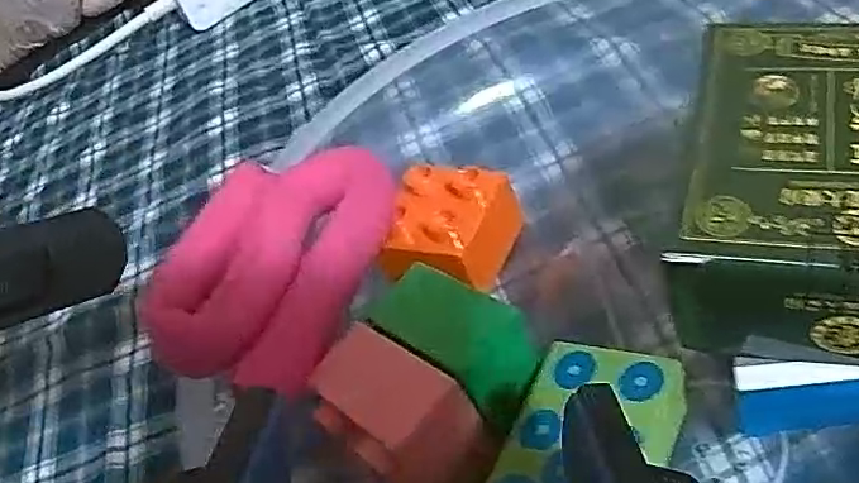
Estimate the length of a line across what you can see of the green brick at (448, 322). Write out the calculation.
True span ≈ 3.8 cm
Endpoints: (397, 281), (527, 387)
Span in the image = √((527 - 397)² + (387 - 281)²) = 168 px
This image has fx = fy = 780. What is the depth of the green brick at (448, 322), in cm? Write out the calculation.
Distance = focal length × true span / span in the image = 780 × 3.8 / 168 = 17.6 cm
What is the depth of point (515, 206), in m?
0.222
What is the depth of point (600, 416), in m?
0.105
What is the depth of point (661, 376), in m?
0.154
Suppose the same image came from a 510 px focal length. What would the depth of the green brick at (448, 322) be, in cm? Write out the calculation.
Distance = focal length × true span / span in the image = 510 × 3.8 / 168 = 11.5 cm
